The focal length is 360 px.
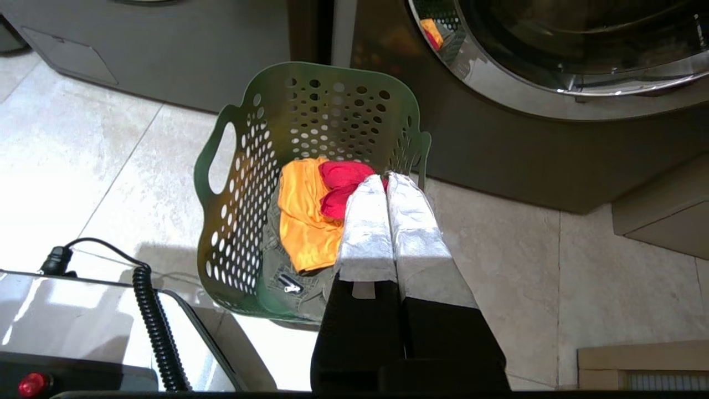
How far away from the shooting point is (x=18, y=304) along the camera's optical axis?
461mm

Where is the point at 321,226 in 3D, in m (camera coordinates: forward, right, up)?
(0.659, -0.064, -0.049)

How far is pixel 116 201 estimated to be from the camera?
74.2 centimetres

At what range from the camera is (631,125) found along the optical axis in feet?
1.83

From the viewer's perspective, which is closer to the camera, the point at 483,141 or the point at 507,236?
the point at 483,141

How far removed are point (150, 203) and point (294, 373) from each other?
0.46 metres

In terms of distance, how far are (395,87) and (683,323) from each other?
79.7 cm

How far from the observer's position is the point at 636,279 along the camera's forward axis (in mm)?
791

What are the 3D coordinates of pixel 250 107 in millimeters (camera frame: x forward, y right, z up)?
(542, -161, 139)

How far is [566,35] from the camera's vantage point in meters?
0.47

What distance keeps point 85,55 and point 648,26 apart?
3.230 feet

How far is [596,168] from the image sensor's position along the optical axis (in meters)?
0.67

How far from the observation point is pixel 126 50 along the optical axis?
0.71 metres

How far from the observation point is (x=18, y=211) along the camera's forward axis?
71.2cm

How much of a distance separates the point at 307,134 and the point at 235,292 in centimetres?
32.7

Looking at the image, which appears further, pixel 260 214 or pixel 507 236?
pixel 507 236

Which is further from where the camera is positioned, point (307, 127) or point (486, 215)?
point (486, 215)

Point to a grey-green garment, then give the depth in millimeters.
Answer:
[288,280], 645 millimeters
